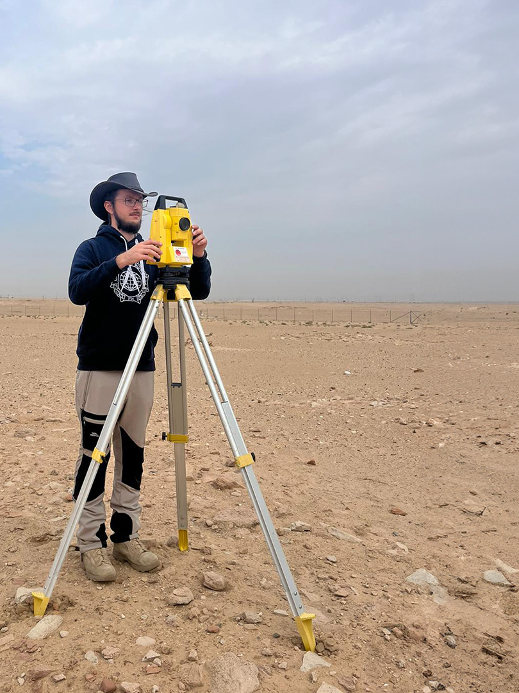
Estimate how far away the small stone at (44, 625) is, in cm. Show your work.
Edges: (33, 639), (59, 615)
Actual size ≈ 20.2 cm
Size in pixels = √((59 - 33)² + (639 - 615)²) = 35 px
Focal length ≈ 600 px
Depth = focal length × actual size / size in pixels = 600 × 20.2 / 35 = 346.3 cm
